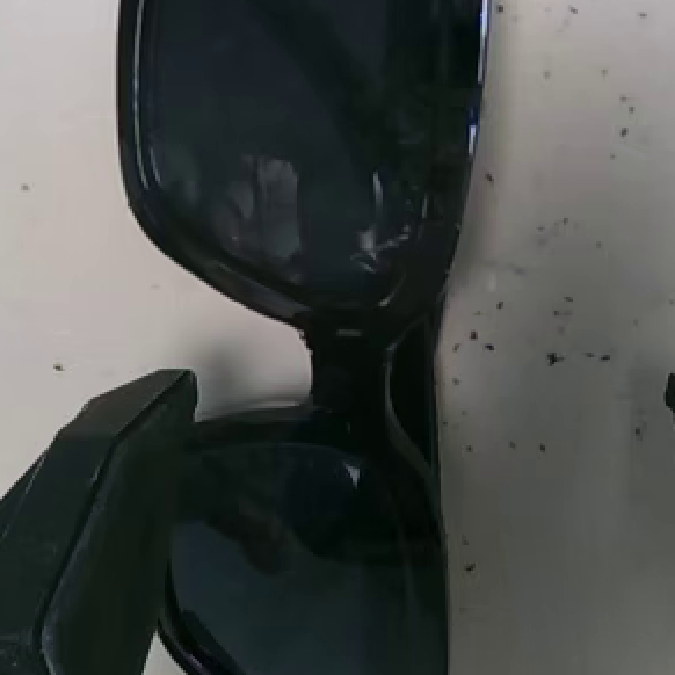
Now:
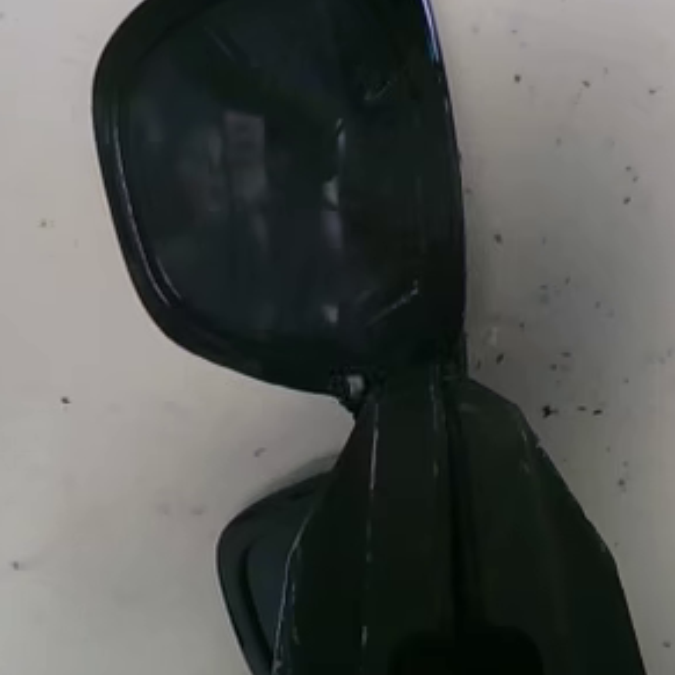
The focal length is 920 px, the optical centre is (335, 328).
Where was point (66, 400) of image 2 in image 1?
[59, 367]
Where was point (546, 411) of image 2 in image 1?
[551, 359]
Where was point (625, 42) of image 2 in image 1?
out of view
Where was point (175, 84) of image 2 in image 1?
moved
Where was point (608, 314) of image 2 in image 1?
[611, 254]
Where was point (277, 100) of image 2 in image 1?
moved
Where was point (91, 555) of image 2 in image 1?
hidden
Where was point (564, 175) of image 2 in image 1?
[556, 108]
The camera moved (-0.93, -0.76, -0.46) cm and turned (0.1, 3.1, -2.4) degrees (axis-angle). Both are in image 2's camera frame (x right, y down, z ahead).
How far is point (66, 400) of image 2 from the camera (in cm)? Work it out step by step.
In image 1: (59, 367)
Lens distortion: small
With the camera's turn undone = (59, 367) rotated by (-0.1, -3.1, 2.4) degrees = (2, 356)
Disparity in x = 2 - 66 = -64 px
Pixels from centre = 2 - 335 = -333 px
Depth = (focal length * move right - pixels from centre * move ahead) / disparity = (920 * (-0.93) - (-333) * (-0.46)) / (-64) = (-855.6 - 153.18) / (-64) = -1008.78 / (-64) = 15.8 cm
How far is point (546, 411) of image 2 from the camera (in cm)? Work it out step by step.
In image 1: (551, 359)
Lens distortion: small
With the camera's turn undone = (551, 359) rotated by (-0.1, -3.1, 2.4) degrees = (498, 368)
Disparity in x = 498 - 546 = -48 px
Pixels from centre = 498 - 335 = 163 px
Depth = (focal length * move right - pixels from centre * move ahead) / disparity = (920 * (-0.93) - 163 * (-0.46)) / (-48) = (-855.6 - (-74.98)) / (-48) = -780.62 / (-48) = 16.3 cm
